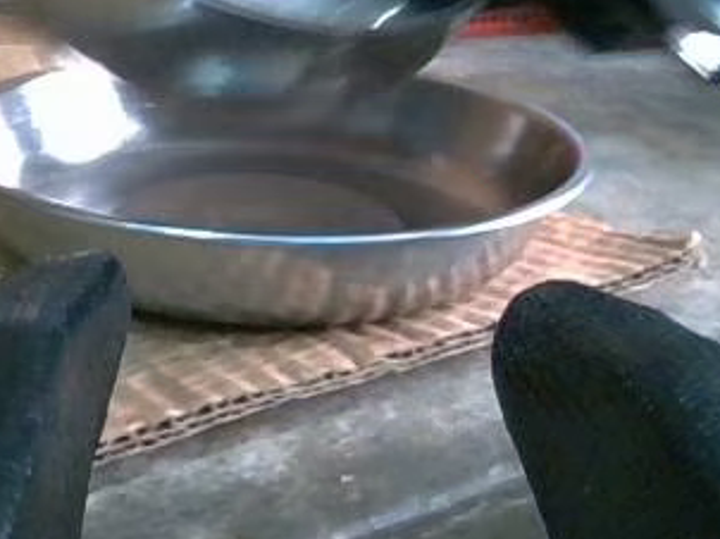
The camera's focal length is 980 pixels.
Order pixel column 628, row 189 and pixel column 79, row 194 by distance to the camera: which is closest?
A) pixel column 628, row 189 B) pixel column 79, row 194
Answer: B) pixel column 79, row 194
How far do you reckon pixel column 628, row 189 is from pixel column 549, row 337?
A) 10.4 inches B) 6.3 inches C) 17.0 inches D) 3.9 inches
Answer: A) 10.4 inches
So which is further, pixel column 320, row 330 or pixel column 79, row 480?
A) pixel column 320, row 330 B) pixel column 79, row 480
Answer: A) pixel column 320, row 330
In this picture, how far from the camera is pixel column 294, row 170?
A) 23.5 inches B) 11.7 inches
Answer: B) 11.7 inches
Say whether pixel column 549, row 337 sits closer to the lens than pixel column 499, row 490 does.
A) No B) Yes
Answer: B) Yes
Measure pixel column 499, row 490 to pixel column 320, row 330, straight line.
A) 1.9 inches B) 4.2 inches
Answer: A) 1.9 inches
